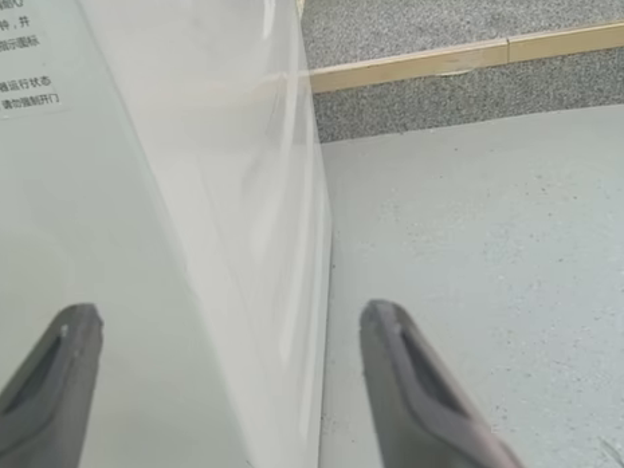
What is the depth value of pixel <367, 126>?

37 inches

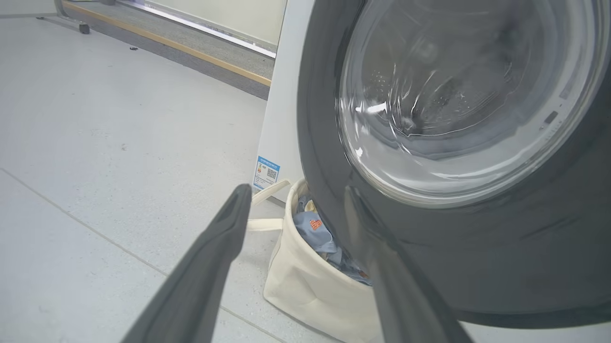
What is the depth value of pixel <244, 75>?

47 inches

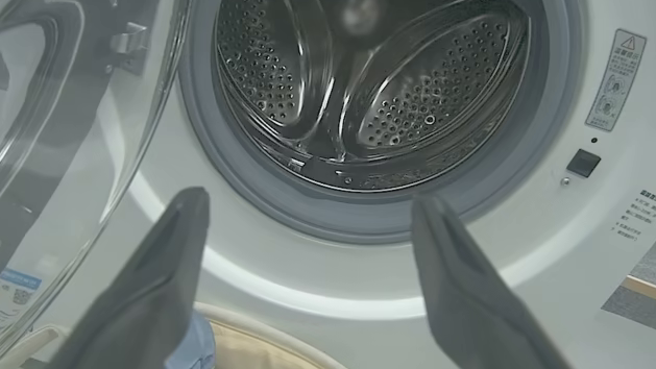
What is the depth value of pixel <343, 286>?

21 inches

